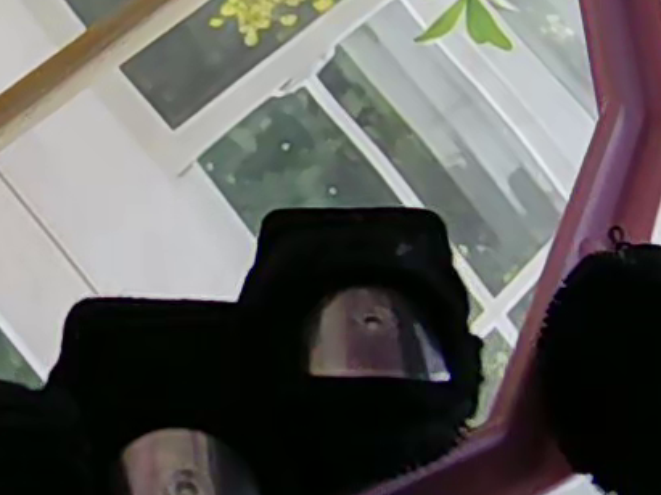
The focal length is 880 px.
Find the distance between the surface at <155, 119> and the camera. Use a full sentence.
Along the camera's viewing axis, the surface at <155, 119> is 0.441 m out.
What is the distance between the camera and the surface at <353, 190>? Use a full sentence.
From where the picture was taken, the surface at <353, 190> is about 0.485 m away.
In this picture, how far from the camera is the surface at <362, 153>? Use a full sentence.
The estimated depth of the surface at <362, 153> from the camera is 0.492 m.
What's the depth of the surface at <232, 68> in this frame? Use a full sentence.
The camera's distance to the surface at <232, 68> comes out to 0.465 m.
